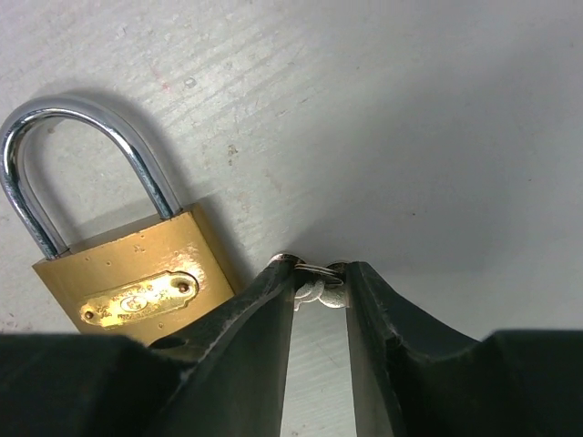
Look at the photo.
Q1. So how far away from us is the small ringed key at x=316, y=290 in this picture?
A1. 15.4 cm

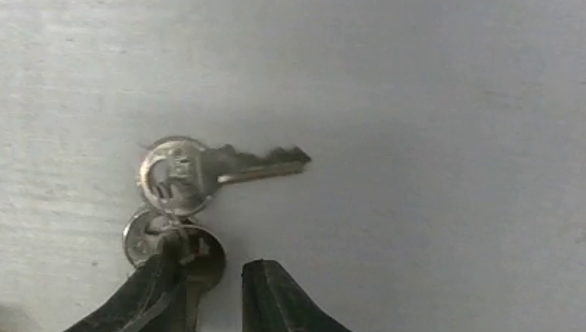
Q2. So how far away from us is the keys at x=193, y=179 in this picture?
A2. 15.1 cm

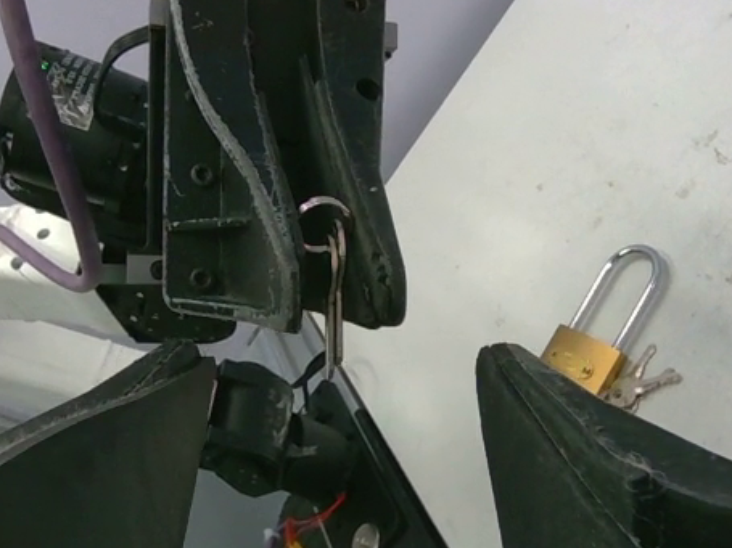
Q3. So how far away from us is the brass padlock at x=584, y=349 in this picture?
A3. 45.1 cm

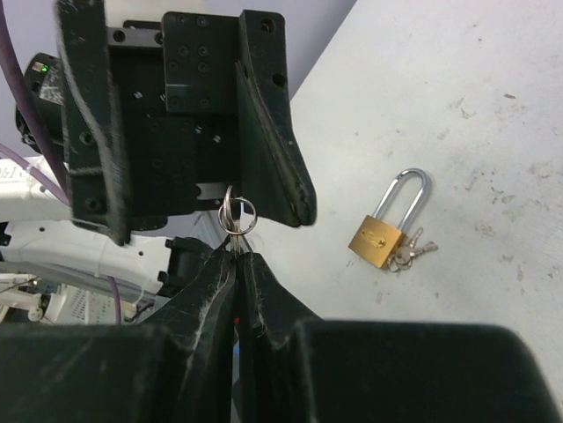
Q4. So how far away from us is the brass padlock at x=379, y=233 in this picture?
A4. 43.5 cm

